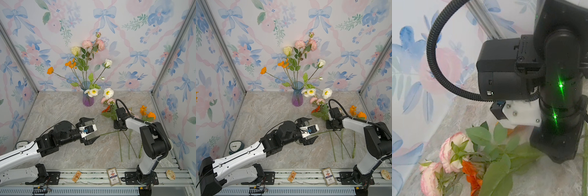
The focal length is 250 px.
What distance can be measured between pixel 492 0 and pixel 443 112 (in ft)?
1.20

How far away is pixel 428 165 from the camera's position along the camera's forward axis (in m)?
0.59

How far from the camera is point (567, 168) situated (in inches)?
16.40

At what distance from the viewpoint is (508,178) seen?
0.47 metres

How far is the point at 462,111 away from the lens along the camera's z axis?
28.09 inches

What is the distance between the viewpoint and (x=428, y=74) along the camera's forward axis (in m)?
0.75

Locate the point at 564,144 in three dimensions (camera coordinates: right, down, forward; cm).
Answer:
(10.5, 6.0, 33.5)

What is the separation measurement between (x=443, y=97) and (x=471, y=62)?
0.504 ft

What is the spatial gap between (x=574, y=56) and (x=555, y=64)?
0.02 metres

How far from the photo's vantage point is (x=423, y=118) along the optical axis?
737 millimetres

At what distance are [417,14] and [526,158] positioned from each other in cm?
49.0

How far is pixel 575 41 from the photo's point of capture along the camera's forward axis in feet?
0.72

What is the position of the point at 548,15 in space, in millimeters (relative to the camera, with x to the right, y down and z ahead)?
(55, -71, 220)

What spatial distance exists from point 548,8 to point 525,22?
2.045 ft

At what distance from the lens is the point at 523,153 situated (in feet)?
1.54

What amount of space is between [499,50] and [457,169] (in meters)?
0.33

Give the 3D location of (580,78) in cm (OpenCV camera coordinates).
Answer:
(10.5, -2.1, 27.3)

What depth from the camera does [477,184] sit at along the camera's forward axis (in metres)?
0.46
